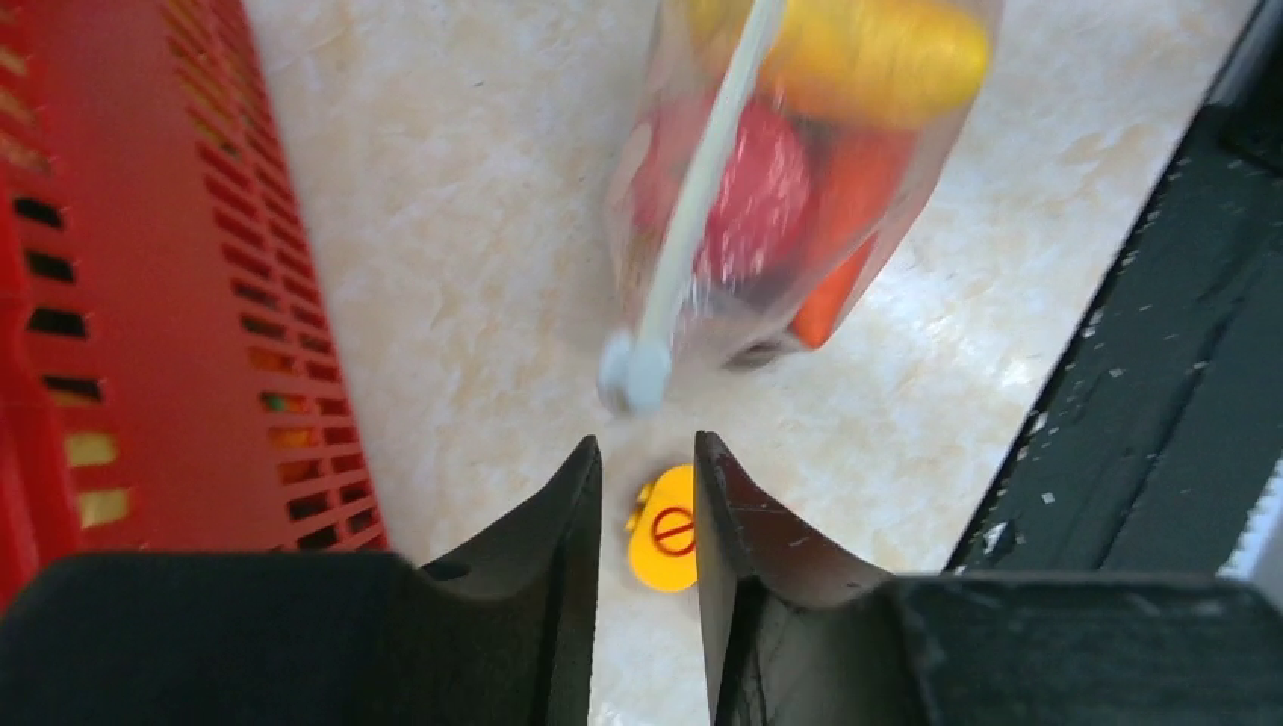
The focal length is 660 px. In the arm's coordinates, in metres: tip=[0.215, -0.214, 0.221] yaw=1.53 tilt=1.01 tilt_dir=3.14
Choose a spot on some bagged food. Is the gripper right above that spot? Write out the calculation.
Bagged food: at (808, 99)
Spot straight below the gripper: (674, 453)
Gap right in the image: about 0.049 m
Gap up in the image: about 0.120 m
Image right, in the arm's axes = (cos(yaw), sin(yaw)) = (cos(1.53), sin(1.53)) = (0.041, 0.999)
Image up, in the arm's axes = (-sin(yaw), cos(yaw)) = (-0.999, 0.041)
Move = gap right * image right + gap up * image up = 0.049 * (0.041, 0.999) + 0.120 * (-0.999, 0.041) = (-0.118, 0.054) m
Goal = tip + move = (0.215, -0.214) + (-0.118, 0.054) = (0.097, -0.160) m
Distance to move = sqrt((-0.118)^2 + 0.054^2) = 0.130 m
Lined up (within 0.02 m)? 0.130 >= 0.02, so no
